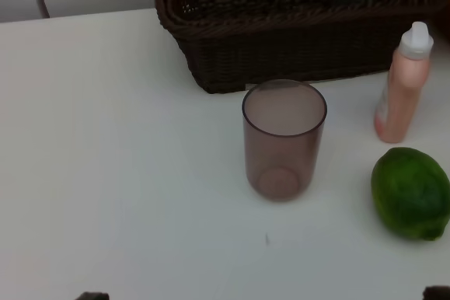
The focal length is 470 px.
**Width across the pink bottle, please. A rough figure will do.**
3 centimeters.

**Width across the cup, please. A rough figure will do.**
7 centimeters.

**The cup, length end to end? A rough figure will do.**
11 centimeters.

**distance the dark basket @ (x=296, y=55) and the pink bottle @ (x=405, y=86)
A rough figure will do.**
13 centimeters.

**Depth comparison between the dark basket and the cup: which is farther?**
The dark basket.

